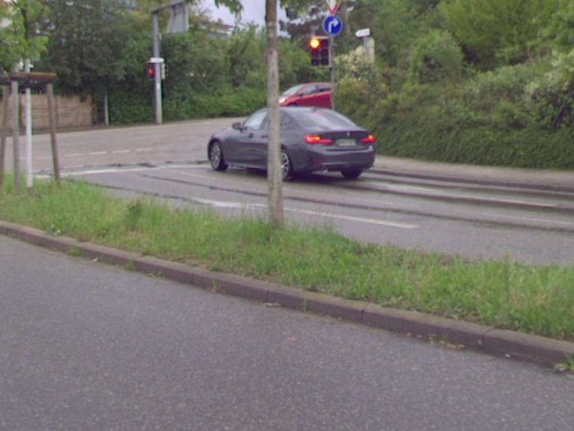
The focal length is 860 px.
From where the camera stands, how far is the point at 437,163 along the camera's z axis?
775 inches

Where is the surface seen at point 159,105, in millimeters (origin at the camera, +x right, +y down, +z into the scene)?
(-6933, -5918, 47346)

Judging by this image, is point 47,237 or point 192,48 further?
point 192,48

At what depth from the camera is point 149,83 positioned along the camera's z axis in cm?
4751

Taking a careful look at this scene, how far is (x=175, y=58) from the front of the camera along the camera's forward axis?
4754 centimetres

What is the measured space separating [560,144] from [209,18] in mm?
38773

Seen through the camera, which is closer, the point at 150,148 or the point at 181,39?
the point at 150,148

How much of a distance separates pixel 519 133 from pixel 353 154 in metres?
3.97

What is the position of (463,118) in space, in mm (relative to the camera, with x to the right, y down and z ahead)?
(4103, -2178, 19665)

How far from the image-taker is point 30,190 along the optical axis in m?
12.3

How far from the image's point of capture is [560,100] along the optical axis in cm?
1720

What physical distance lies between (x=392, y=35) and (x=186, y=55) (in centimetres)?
3169

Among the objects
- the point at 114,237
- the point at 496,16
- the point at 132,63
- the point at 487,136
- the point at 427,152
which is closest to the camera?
the point at 114,237

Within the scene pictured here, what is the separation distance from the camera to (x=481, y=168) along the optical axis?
18.5 m

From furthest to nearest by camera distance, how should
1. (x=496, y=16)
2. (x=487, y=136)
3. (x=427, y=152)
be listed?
(x=496, y=16) > (x=427, y=152) > (x=487, y=136)

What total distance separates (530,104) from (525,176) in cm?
197

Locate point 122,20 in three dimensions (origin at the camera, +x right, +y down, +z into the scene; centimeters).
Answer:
(-908, -1046, 4720)

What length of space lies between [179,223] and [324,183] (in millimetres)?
7464

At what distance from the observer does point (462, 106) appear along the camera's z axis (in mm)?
21814

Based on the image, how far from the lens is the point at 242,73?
56.6 metres

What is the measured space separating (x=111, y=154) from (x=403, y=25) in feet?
180

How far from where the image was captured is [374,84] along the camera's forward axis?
1028 inches

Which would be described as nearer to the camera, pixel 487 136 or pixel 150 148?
pixel 487 136
